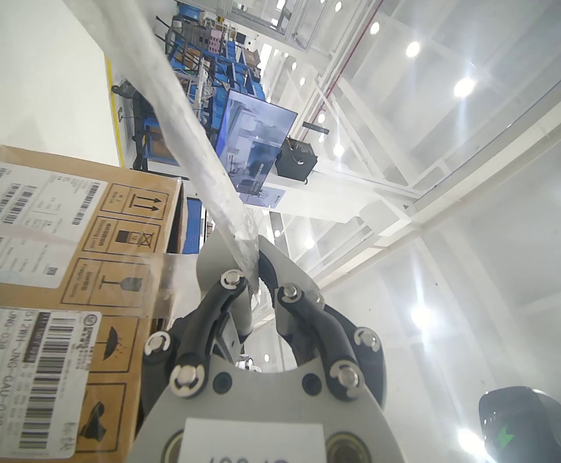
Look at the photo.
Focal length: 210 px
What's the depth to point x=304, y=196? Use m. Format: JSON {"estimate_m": 4.367}
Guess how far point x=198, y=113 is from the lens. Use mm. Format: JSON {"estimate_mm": 2657}
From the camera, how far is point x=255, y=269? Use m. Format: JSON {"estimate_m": 0.117}
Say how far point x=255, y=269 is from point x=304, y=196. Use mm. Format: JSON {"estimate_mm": 4398}
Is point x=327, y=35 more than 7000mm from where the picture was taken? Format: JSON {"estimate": false}
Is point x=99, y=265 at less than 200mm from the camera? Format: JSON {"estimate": true}
